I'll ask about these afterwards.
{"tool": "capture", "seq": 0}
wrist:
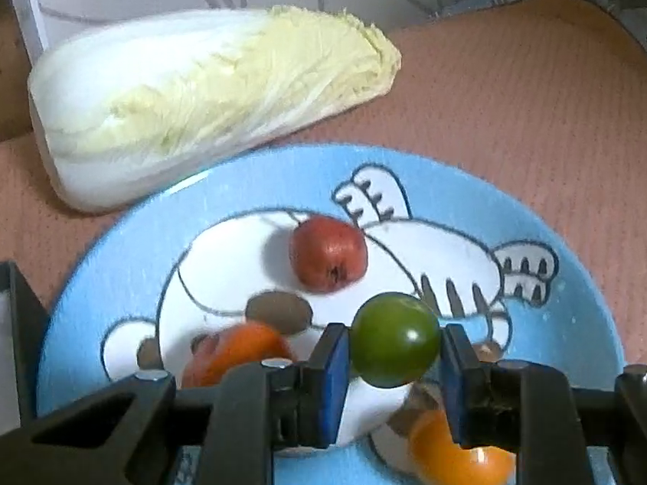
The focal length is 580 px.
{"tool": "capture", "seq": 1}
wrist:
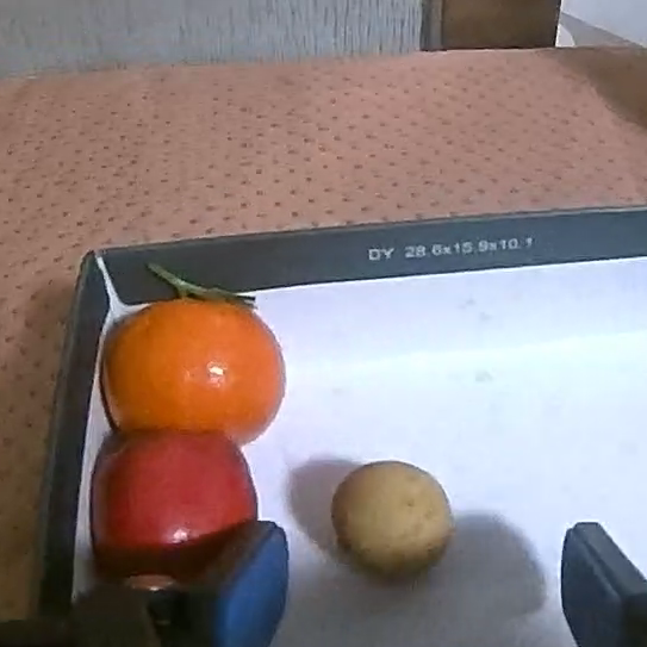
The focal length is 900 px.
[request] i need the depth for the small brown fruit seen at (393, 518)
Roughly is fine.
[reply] Its depth is about 6 inches.
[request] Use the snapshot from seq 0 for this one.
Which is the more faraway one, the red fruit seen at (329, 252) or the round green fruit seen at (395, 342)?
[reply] That would be the red fruit.
